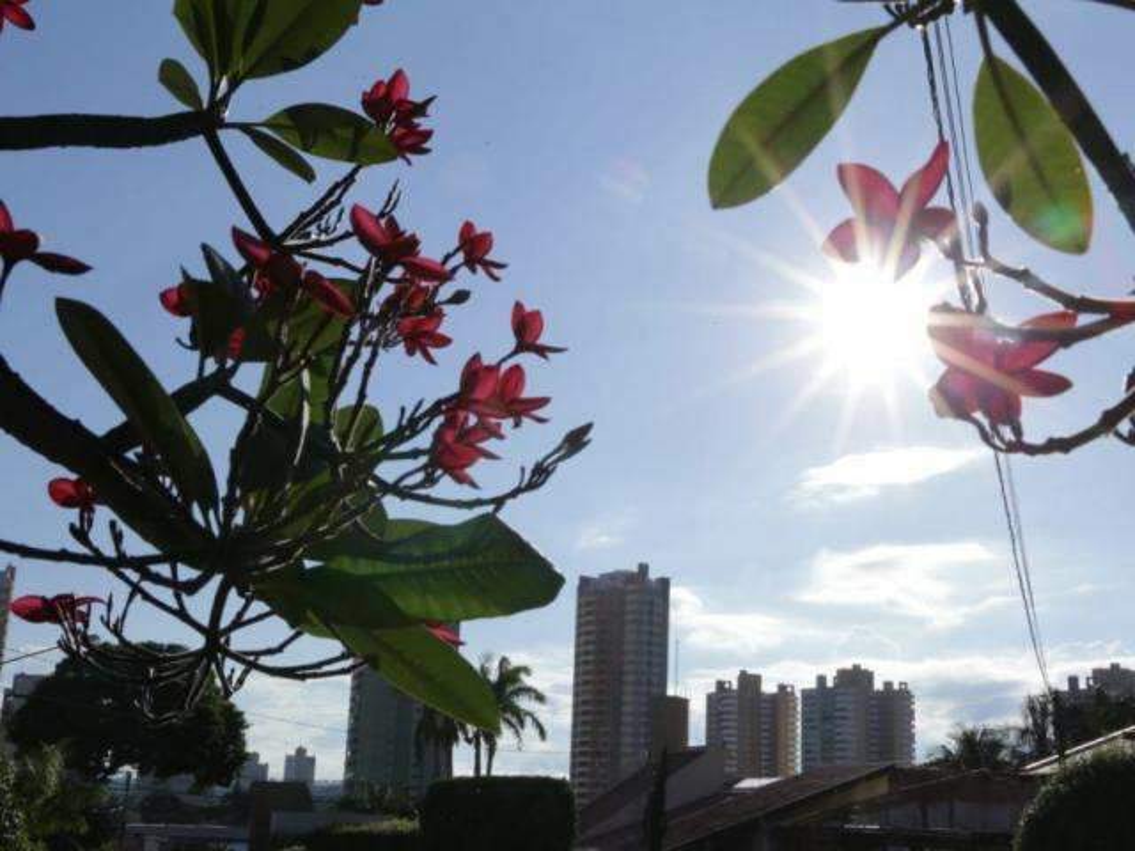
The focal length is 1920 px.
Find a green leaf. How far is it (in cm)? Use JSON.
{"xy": [422, 575], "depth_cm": 152.1}
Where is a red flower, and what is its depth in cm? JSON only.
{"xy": [992, 366], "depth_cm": 106.5}
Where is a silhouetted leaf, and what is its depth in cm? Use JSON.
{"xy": [1031, 160], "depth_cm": 108.2}
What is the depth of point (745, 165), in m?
1.144
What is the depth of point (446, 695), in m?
1.542
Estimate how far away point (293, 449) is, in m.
1.538
